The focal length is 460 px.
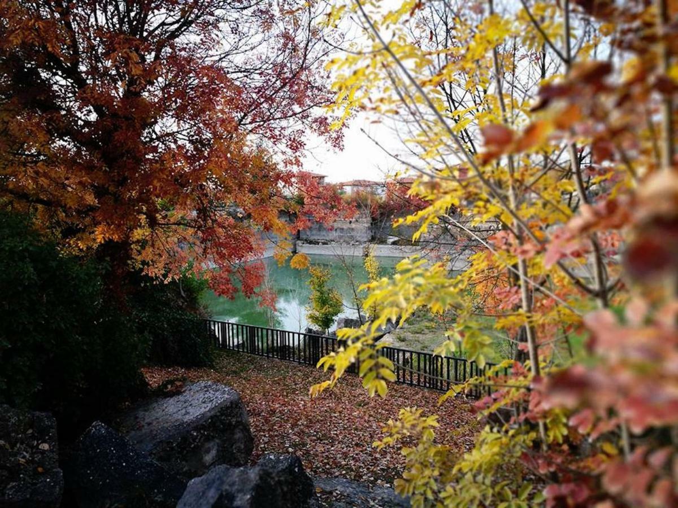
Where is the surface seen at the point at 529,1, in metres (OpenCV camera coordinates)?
(0.87, -1.15, 2.12)

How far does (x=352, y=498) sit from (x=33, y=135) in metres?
5.42

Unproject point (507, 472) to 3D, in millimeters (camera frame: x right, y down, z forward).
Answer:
(921, 1192, 2539)

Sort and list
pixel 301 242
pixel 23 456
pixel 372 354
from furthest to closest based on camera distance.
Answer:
pixel 301 242 > pixel 23 456 > pixel 372 354

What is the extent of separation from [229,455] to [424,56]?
4.97 metres

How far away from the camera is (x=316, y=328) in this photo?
16.1m

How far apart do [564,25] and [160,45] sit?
234 inches

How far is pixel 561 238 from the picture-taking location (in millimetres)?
1338

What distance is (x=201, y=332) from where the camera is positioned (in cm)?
1161

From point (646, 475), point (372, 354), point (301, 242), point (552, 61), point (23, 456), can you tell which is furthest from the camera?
point (301, 242)

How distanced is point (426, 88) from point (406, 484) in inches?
85.7

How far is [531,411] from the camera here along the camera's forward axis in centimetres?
228

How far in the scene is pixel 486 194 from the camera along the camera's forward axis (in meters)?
2.10

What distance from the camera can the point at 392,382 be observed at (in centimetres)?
1019

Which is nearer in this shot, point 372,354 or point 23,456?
point 372,354

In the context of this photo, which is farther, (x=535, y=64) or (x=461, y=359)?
(x=461, y=359)

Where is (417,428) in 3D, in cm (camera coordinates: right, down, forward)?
(48, 106, 282)

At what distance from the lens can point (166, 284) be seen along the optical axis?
1206cm

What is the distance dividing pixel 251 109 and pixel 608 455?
6585 mm

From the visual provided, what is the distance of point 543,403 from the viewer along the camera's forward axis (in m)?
1.50

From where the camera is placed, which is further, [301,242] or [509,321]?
[301,242]

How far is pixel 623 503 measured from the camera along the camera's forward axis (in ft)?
4.09

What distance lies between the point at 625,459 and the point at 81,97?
640 centimetres
